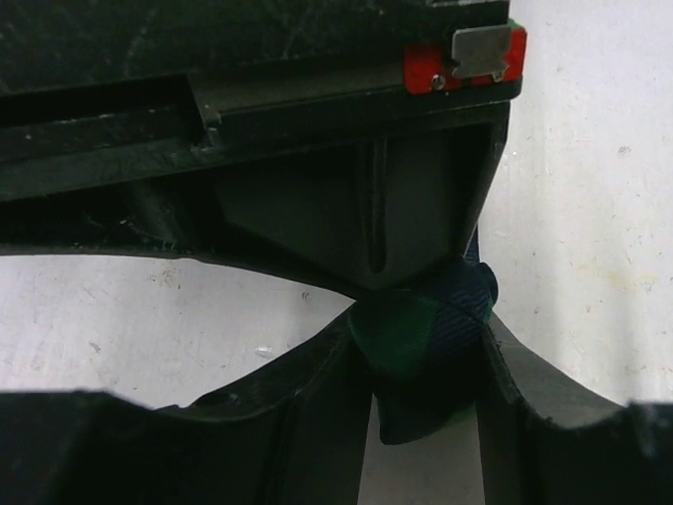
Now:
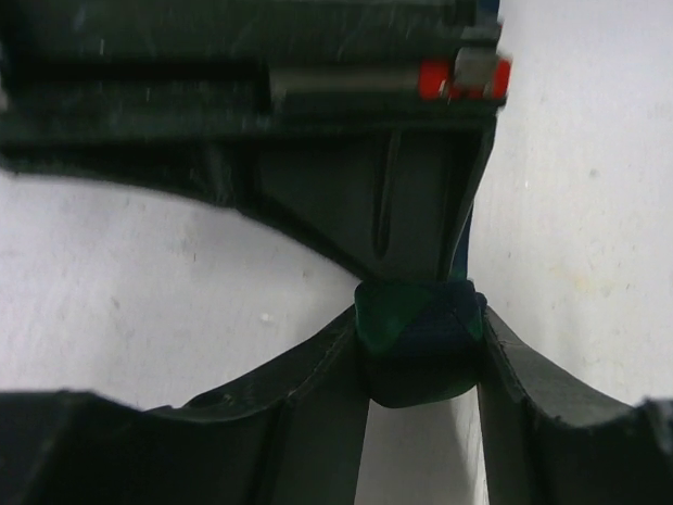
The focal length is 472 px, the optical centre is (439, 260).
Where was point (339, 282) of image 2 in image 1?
[337, 303]
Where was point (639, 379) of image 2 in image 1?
out of view
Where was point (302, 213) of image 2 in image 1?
[283, 241]
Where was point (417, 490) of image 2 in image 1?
out of view
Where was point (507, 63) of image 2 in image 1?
[524, 34]
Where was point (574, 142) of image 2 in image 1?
[598, 116]
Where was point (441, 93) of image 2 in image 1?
[435, 84]
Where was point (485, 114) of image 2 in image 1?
[499, 103]
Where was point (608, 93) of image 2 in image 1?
[633, 56]
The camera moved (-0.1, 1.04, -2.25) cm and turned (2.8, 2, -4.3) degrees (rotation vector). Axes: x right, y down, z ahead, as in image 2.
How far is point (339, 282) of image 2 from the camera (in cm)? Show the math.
In image 1: (337, 303)
Lens distortion: small
With the camera's turn undone = (337, 303) rotated by (-2.8, -2, 4.3) degrees = (315, 318)
Disparity in y = 318 - 282 = 36 px
Pixels from centre = 318 - 260 = 58 px
Depth = (focal length * move down - pixels from centre * move ahead) / disparity = (472 * 1.04 - 58 * (-2.25)) / 36 = (490.88 - (-130.5)) / 36 = 621.38 / 36 = 17.3 cm
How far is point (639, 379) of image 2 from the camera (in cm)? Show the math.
In image 1: out of view, so can't triangulate
Depth ≈ 18.2 cm
